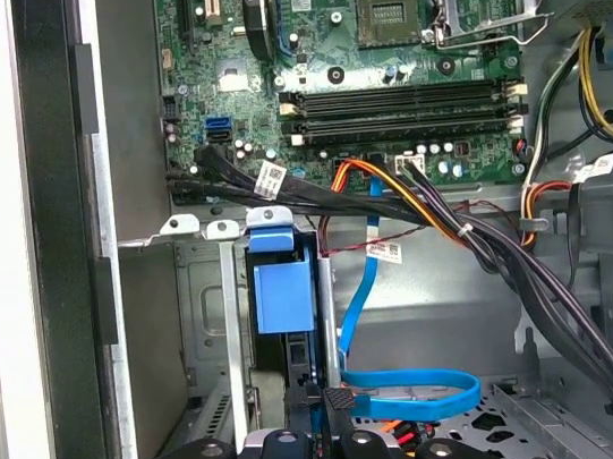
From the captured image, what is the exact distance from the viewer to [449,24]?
0.993ft

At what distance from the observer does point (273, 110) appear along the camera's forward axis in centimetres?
30.9

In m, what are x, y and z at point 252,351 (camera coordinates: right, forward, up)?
(-0.021, 0.175, -0.048)

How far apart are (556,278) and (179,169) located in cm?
23.5

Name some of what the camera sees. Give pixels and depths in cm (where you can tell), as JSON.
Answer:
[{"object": "looped blue data cable", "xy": [410, 409]}, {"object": "blue carrier", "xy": [278, 292], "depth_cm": 17.0}]

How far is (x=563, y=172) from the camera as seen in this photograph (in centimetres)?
31.8

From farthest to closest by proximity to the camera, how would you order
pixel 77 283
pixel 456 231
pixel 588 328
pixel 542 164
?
1. pixel 542 164
2. pixel 456 231
3. pixel 588 328
4. pixel 77 283

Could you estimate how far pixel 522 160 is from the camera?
305mm

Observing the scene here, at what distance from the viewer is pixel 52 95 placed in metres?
0.15

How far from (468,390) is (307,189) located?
0.12m

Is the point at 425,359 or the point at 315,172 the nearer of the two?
the point at 315,172

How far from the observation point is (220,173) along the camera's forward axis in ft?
0.84

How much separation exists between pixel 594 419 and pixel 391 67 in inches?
9.75

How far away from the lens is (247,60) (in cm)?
30.8

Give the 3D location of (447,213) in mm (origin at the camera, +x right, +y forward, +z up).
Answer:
(79, 256, 9)

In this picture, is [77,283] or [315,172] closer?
[77,283]

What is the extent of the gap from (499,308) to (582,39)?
18.8cm

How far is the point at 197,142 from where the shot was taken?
0.999ft
